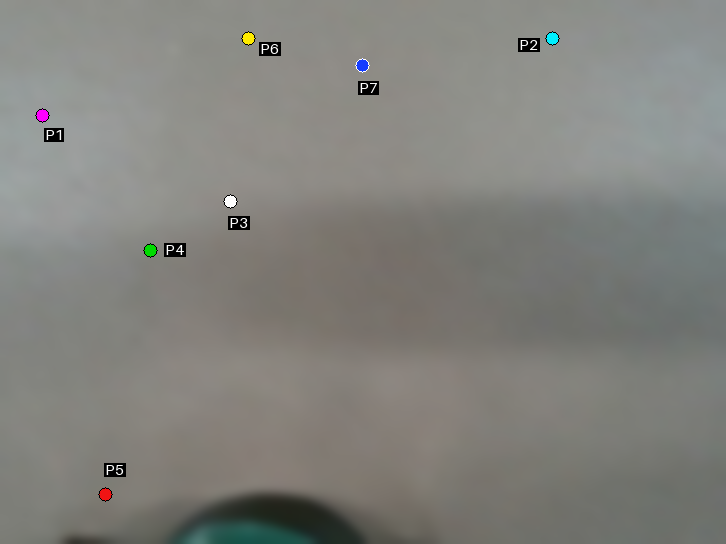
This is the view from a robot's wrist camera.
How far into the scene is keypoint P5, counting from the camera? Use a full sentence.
From the viewpoint of this photo, keypoint P5 is 13.8 centimetres away.
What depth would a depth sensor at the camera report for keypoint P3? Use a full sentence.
The distance between the lens and keypoint P3 is 13.5 centimetres.
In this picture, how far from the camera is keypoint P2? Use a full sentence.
From the viewpoint of this photo, keypoint P2 is 13.6 centimetres away.
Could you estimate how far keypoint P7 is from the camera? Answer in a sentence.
The distance from the camera to keypoint P7 comes out to 13.5 centimetres.
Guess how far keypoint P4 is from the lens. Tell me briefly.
The depth at keypoint P4 is 13.5 centimetres.
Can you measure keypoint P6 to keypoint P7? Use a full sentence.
In the real scene, keypoint P6 and keypoint P7 are separated by 2.2 centimetres, point to point.
